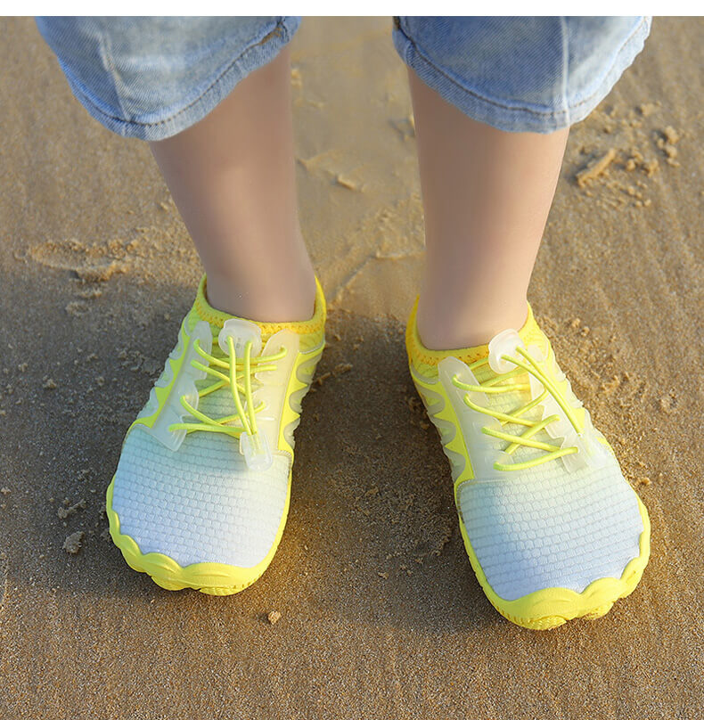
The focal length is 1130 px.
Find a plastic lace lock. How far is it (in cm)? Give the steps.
Location: (503, 348)
Endpoints: (495, 372), (511, 329)
Span in the image = sqrt((511 - 495)**2 + (372 - 329)**2) = 46 px
True span ~ 2.1 cm
Distance = focal length * true span / span in the image = 1130 * 2.1 / 46 = 51.6 cm
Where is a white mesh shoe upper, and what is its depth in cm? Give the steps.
Location: (537, 497)
Endpoints: (441, 362), (596, 579)
Span in the image = sqrt((596 - 441)**2 + (579 - 362)**2) = 267 px
True span ~ 11.7 cm
Distance = focal length * true span / span in the image = 1130 * 11.7 / 267 = 49.5 cm
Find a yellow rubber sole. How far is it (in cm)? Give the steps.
Location: (561, 597)
Endpoints: (492, 604), (642, 576)
Span in the image = sqrt((642 - 492)**2 + (604 - 576)**2) = 153 px
True span ~ 6.4 cm
Distance = focal length * true span / span in the image = 1130 * 6.4 / 153 = 47.3 cm
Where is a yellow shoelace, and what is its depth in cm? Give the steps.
Location: (520, 411)
Endpoints: (487, 357), (552, 459)
Span in the image = sqrt((552 - 487)**2 + (459 - 357)**2) = 121 px
True span ~ 5.4 cm
Distance = focal length * true span / span in the image = 1130 * 5.4 / 121 = 50.4 cm
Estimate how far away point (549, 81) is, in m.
0.392
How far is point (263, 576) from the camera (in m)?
0.514
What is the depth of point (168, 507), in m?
0.499
